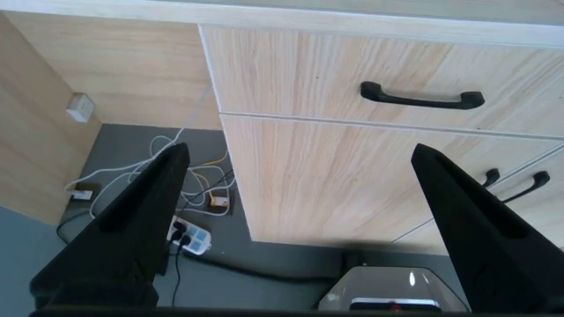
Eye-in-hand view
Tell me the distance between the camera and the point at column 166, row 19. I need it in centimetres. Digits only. 26.0
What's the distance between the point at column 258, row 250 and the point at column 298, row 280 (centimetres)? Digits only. 16.2
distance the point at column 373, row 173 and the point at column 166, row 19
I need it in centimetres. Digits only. 37.0
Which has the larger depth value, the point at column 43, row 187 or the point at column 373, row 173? point at column 43, row 187
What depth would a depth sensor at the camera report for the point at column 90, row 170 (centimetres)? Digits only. 106.8
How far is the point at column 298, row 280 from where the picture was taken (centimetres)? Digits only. 95.1
